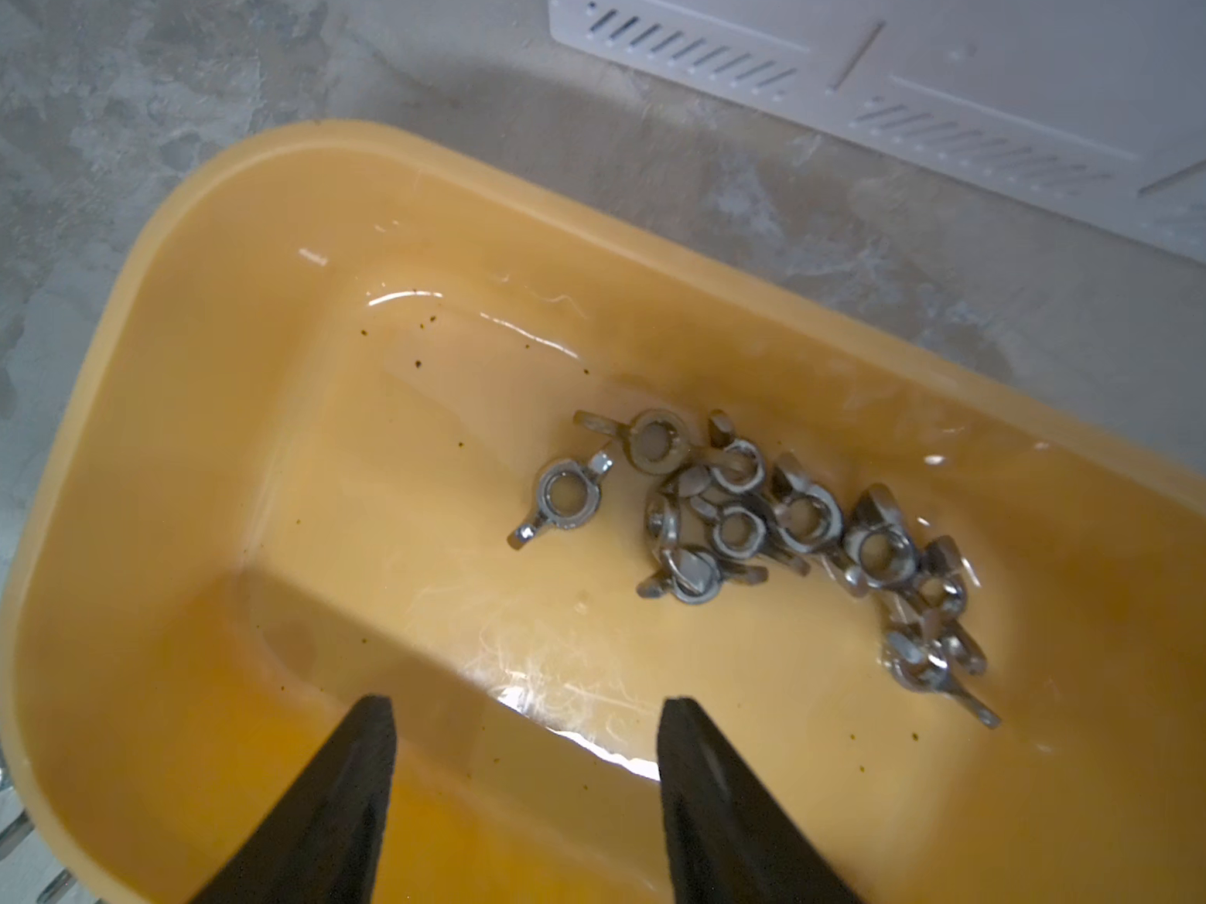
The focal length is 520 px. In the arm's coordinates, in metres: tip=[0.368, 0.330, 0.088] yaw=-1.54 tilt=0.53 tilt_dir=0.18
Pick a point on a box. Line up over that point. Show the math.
Box: at (154, 458)
Where the gripper would land: (548, 621)
Gap right in the picture ≈ -0.098 m
Gap up in the picture ≈ 0.047 m
Picture right, in the arm's axes = (cos(yaw), sin(yaw)) = (cos(-1.54), sin(-1.54)) = (0.031, -1.000)
Picture up, in the arm's axes = (-sin(yaw), cos(yaw)) = (1.000, 0.031)
Move = gap right × picture right + gap up × picture up = -0.098 × (0.031, -1.000) + 0.047 × (1.000, 0.031) = (0.044, 0.099) m
Target = tip + move = (0.368, 0.330) + (0.044, 0.099) = (0.412, 0.429) m
Distance to move = √(0.044² + 0.099²) = 0.108 m
Lined up already (within 0.02 m)? 0.108 ≥ 0.02, so no
